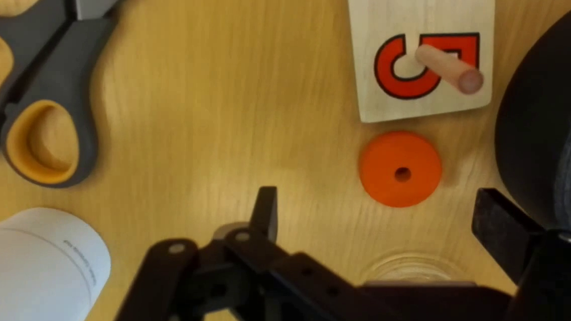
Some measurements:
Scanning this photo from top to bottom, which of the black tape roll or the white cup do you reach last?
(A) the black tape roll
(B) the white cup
B
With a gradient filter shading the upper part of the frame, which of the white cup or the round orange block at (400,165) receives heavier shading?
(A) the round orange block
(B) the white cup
A
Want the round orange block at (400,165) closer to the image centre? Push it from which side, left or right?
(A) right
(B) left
A
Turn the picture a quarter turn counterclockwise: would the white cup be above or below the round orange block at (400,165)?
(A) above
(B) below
B
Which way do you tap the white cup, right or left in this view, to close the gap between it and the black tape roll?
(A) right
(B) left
A
